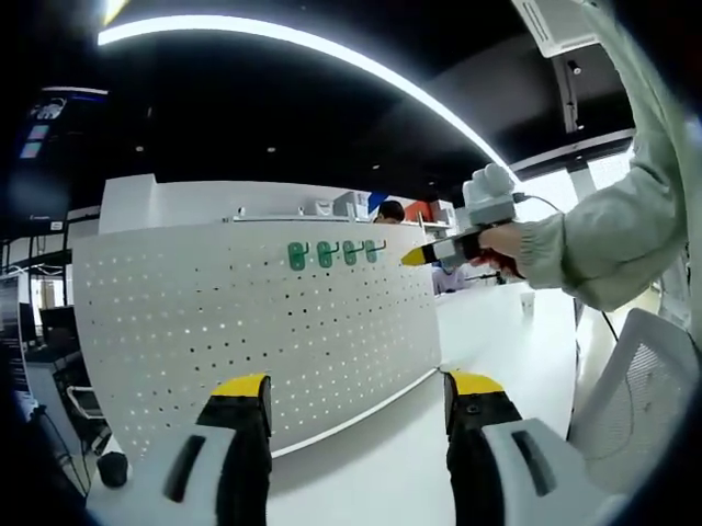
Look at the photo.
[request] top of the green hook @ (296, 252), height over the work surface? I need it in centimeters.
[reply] 32.7 centimetres
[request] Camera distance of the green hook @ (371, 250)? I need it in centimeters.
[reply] 44.5 centimetres
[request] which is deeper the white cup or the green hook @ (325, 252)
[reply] the white cup
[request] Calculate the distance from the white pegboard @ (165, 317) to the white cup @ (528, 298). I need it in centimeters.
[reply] 110.0 centimetres
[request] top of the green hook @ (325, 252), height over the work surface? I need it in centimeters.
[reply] 32.5 centimetres
